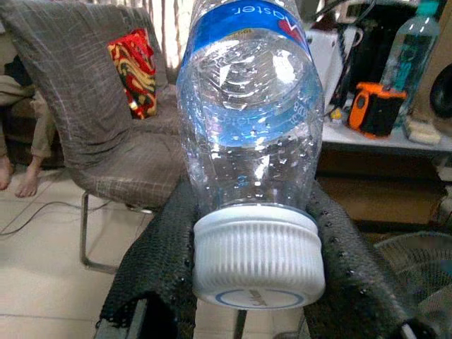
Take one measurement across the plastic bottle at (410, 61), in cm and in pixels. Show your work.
Real size ≈ 6.6 cm
Edge pixels: (390, 53), (424, 67)
Size in pixels = √((424 - 390)² + (67 - 53)²) = 37 px
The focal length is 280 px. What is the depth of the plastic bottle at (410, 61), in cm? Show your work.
Depth = focal length · real size / size in pixels = 280 · 6.6 / 37 = 49.9 cm
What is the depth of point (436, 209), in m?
0.808
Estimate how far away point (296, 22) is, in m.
0.102
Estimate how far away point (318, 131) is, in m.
0.084
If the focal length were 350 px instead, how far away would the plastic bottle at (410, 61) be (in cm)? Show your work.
Depth = focal length · real size / size in pixels = 350 · 6.6 / 37 = 62.4 cm
